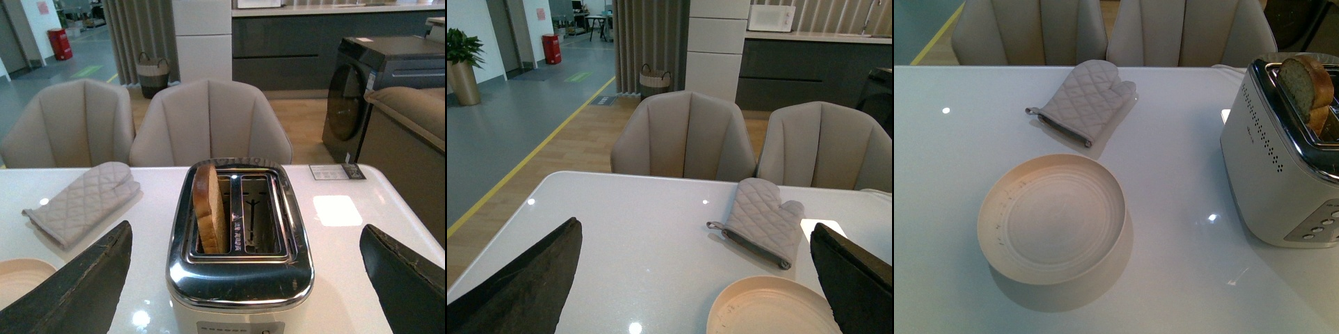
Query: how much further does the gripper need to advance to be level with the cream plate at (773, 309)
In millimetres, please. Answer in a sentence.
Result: The forward offset of the cream plate at (773, 309) from the gripper's fingertips along the tool axis is 189 mm.
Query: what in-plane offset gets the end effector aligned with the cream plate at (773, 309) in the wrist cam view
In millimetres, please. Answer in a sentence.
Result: Aiming the tool tip at the cream plate at (773, 309) without moving forward requires 157 mm to the right and 338 mm down.
